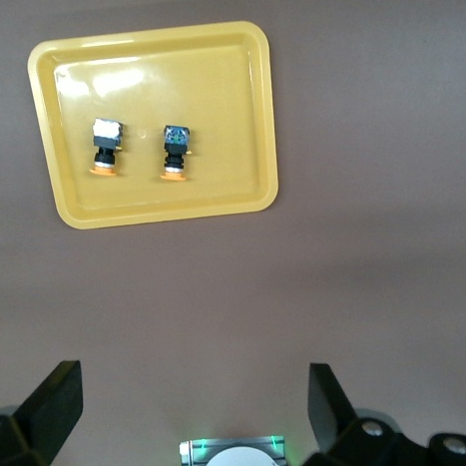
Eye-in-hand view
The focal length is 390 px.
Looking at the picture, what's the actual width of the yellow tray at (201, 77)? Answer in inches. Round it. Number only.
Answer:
13
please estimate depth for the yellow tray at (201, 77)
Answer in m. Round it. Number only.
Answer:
0.57
